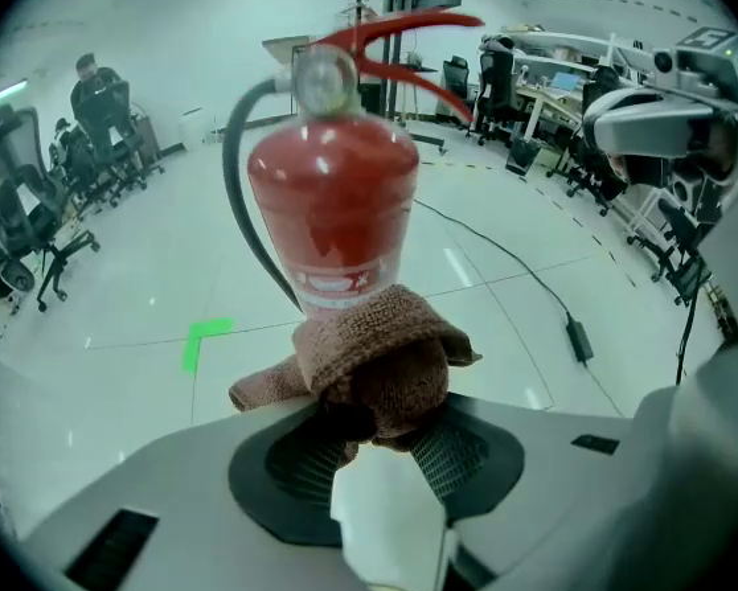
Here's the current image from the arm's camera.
[request] How far would I have to move to get from the fire extinguisher at column 335, row 196 to the spot at pixel column 431, row 109 in a straight line?
[reply] 3.846m
[request] Which is at a greater distance from the camera, the fire extinguisher at column 335, row 196 or the spot at pixel column 193, row 243?
[reply] the spot at pixel column 193, row 243
[request] How much greater is the camera distance to the spot at pixel column 454, row 159 than to the spot at pixel column 435, row 276?
[reply] 0.665m
[request] Give me the range from the camera to the spot at pixel column 236, row 291.
[reply] 0.509m
[request] Estimate the real-world distance between the spot at pixel column 454, row 159 and the spot at pixel column 193, row 243.
[reply] 1.682m
[request] From where the camera stands, is the spot at pixel column 431, row 109 or the spot at pixel column 505, row 136 closer?
[reply] the spot at pixel column 505, row 136
[request] What's the depth to the spot at pixel column 463, row 389?
[reply] 0.390m
